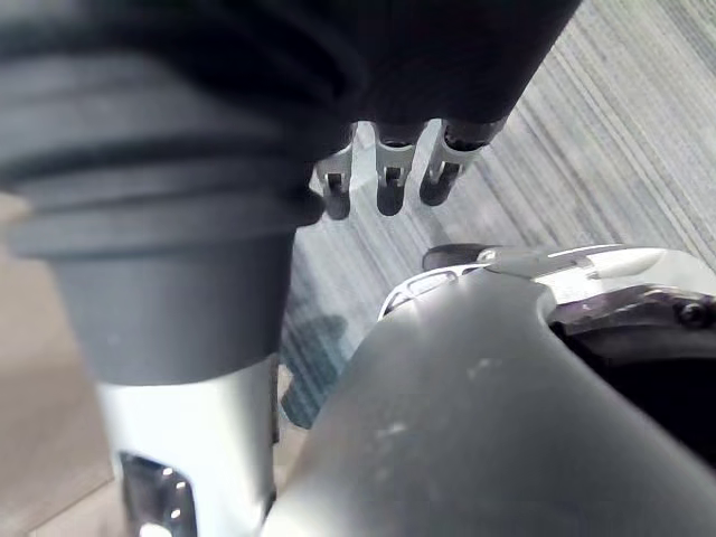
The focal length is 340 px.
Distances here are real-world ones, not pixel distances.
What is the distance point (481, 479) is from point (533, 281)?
0.233ft

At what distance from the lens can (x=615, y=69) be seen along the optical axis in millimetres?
522

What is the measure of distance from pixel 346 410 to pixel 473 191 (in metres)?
0.54

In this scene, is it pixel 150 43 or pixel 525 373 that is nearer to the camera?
pixel 150 43

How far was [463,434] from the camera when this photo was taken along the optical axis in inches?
3.47

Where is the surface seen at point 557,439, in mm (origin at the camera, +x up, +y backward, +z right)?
(-38, -80, 50)

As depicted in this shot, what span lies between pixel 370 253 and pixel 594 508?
0.54 meters

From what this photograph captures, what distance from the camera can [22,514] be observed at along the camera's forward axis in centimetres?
16.5

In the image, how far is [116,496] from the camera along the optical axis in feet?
0.65

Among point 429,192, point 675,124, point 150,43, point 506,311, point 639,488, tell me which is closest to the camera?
point 150,43

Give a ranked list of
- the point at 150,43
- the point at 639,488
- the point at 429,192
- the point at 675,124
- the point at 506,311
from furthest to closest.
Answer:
the point at 675,124 > the point at 429,192 > the point at 506,311 > the point at 639,488 > the point at 150,43

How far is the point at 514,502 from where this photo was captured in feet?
0.23

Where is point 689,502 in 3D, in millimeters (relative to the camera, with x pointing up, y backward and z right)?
(-45, -65, 68)

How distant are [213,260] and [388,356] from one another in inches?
2.61

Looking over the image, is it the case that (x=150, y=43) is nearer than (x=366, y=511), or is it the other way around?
(x=150, y=43)

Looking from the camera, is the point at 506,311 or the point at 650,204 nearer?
the point at 506,311

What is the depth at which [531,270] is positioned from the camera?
127mm

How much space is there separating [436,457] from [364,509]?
0.02 m

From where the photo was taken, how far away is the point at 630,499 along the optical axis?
0.218ft

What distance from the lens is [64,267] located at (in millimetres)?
44

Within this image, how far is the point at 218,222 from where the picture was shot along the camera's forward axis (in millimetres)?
44

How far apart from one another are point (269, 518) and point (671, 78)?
2.490 feet

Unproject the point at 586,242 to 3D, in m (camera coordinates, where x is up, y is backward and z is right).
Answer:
(0.058, -0.527, 0.372)
